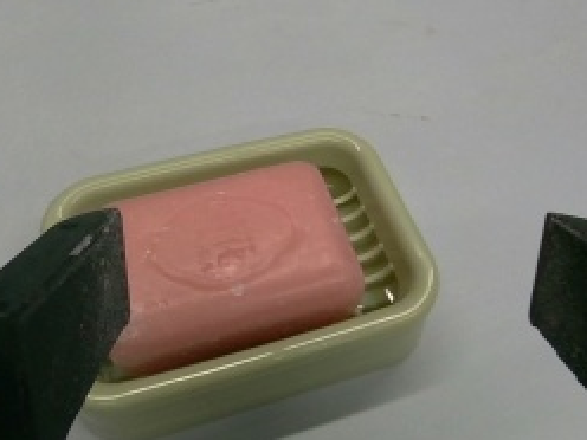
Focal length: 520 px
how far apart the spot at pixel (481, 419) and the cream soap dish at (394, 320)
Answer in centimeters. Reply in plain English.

It's about 5.0 centimetres.

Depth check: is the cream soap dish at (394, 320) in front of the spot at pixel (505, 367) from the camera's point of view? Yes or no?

yes

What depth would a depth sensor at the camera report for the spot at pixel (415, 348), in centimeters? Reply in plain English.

The spot at pixel (415, 348) sits about 18.4 centimetres away.

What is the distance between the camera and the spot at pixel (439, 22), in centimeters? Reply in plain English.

Approximately 29.1 centimetres.

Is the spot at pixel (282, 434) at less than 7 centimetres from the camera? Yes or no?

no

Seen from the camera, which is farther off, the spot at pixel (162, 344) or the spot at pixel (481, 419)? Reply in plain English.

the spot at pixel (481, 419)

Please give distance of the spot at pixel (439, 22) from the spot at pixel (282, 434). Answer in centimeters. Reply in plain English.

Just about 23.6 centimetres.

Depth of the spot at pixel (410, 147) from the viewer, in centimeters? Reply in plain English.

Approximately 23.7 centimetres.

